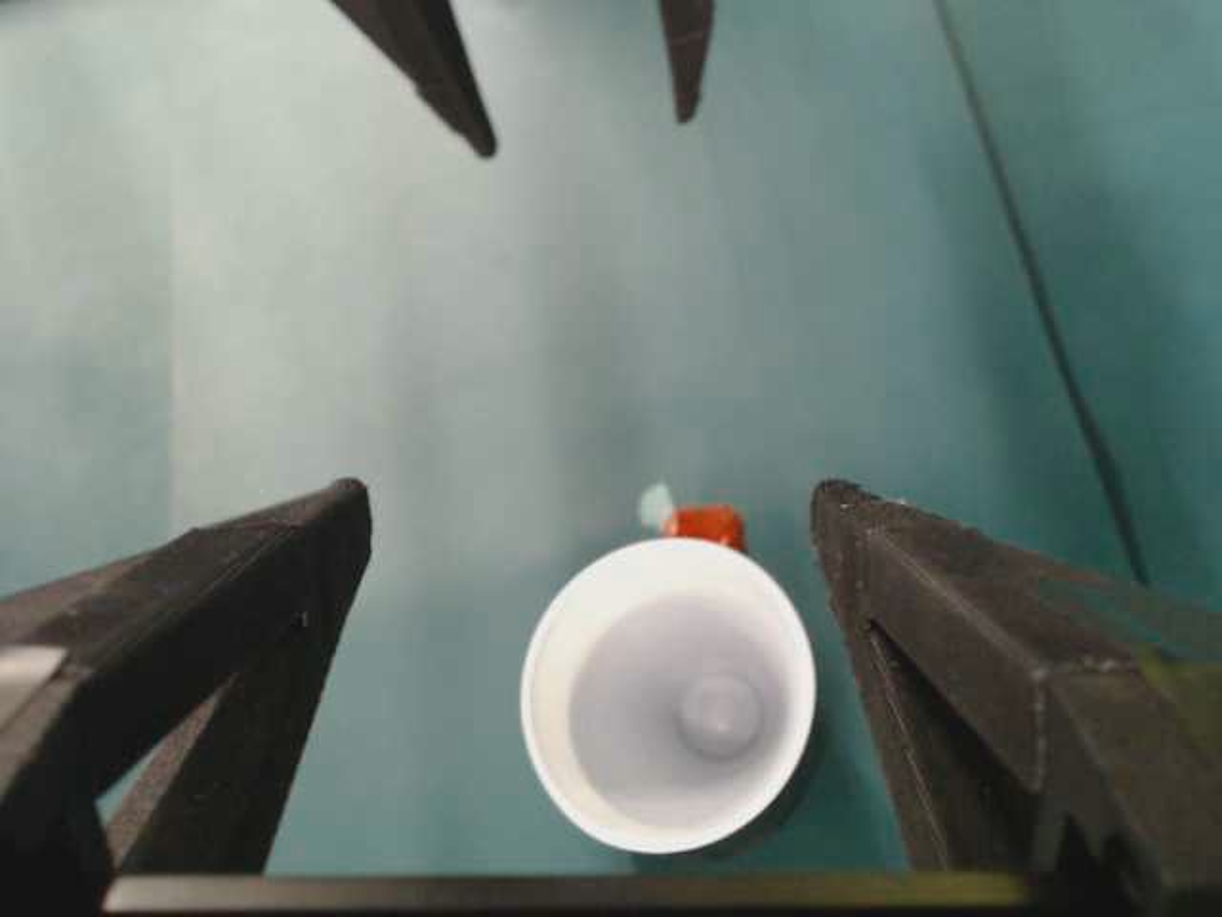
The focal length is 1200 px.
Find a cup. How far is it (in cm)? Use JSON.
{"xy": [669, 694], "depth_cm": 38.7}
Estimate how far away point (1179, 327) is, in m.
0.430
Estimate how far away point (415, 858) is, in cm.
39.3
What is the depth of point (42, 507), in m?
0.468
